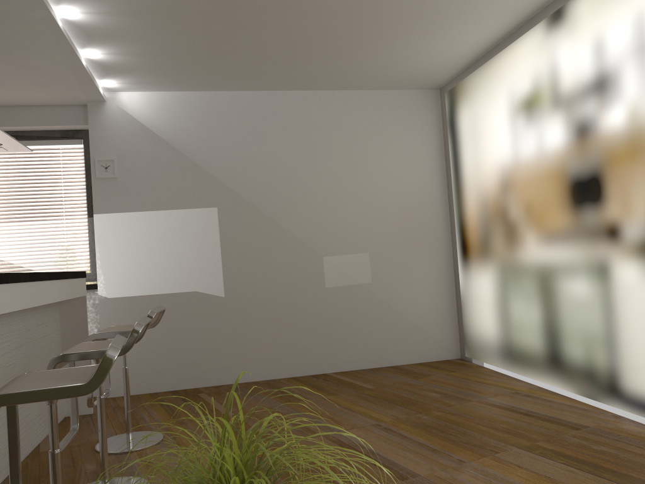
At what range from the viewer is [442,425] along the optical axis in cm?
350

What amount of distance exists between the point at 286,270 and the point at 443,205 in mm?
1734

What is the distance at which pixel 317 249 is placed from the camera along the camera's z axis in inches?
213

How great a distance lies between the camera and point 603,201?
11.3 ft

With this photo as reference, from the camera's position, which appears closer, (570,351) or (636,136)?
(636,136)

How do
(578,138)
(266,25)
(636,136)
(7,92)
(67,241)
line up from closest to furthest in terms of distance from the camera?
(636,136) → (578,138) → (266,25) → (7,92) → (67,241)

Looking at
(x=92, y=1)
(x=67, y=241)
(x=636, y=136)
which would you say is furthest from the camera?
(x=67, y=241)

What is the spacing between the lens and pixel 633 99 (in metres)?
3.16

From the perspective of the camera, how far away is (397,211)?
5.59 metres

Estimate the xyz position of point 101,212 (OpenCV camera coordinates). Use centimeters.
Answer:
(-200, -27, 503)

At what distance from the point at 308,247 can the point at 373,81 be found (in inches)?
67.3

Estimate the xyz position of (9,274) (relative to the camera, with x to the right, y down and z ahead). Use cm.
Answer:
(-156, 16, 278)

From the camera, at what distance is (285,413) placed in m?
4.06

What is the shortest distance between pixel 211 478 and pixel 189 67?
4.27 m

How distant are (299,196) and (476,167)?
5.47 ft

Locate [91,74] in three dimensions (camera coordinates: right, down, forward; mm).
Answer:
(-1846, -1338, 4468)

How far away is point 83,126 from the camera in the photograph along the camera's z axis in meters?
5.18

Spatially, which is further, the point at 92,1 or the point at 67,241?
the point at 67,241

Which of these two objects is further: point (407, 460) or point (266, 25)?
point (266, 25)

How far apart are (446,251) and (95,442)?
11.9 ft

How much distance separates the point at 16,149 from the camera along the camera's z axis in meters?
3.79

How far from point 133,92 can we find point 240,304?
2187mm

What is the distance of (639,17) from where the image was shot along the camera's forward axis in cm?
308
